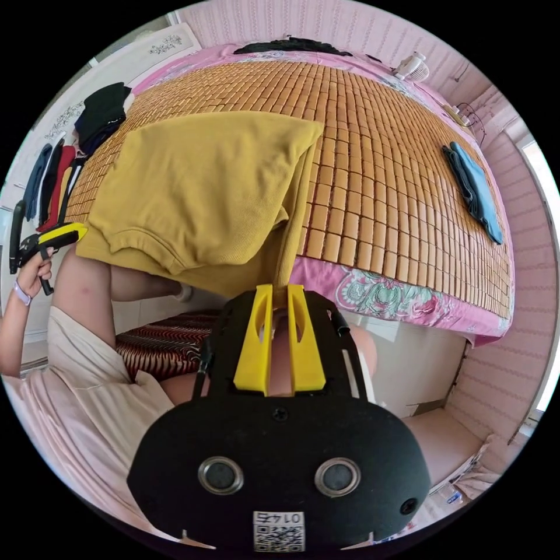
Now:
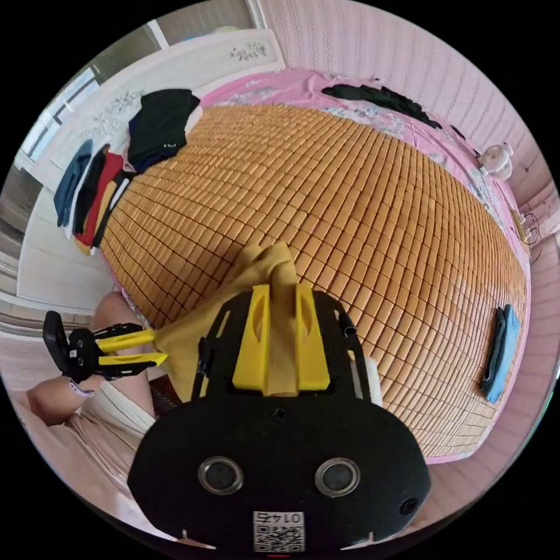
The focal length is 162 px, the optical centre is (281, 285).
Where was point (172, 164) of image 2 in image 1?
[117, 133]
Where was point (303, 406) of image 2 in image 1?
on the gripper
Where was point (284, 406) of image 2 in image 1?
on the gripper
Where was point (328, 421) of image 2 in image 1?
on the gripper
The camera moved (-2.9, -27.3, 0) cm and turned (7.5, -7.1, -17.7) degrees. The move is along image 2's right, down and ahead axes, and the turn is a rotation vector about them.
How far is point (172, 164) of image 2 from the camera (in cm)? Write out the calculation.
In image 1: (117, 133)
Lens distortion: too large to triangulate
Estimated depth ~ 36.4 cm
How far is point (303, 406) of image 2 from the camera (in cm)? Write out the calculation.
In image 1: it moves with the camera, so can't triangulate
Estimated depth ~ 4.6 cm
